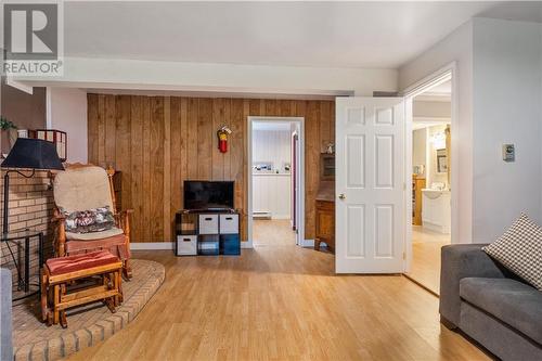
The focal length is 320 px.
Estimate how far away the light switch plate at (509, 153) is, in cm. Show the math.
Opposite edges: (508, 143), (508, 162)
Real size ≈ 15.1 cm
Size in the image = 162 - 143 = 19 px
Depth = focal length × real size / size in the image = 320 × 15.1 / 19 = 254.3 cm
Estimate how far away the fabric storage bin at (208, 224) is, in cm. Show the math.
Opposite edges: (208, 213), (208, 234)
Real size ≈ 30.3 cm
Size in the image = 234 - 213 = 21 px
Depth = focal length × real size / size in the image = 320 × 30.3 / 21 = 461.7 cm
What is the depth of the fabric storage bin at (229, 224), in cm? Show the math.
Opposite edges: (229, 213), (229, 234)
Real size ≈ 30.1 cm
Size in the image = 234 - 213 = 21 px
Depth = focal length × real size / size in the image = 320 × 30.1 / 21 = 458.7 cm
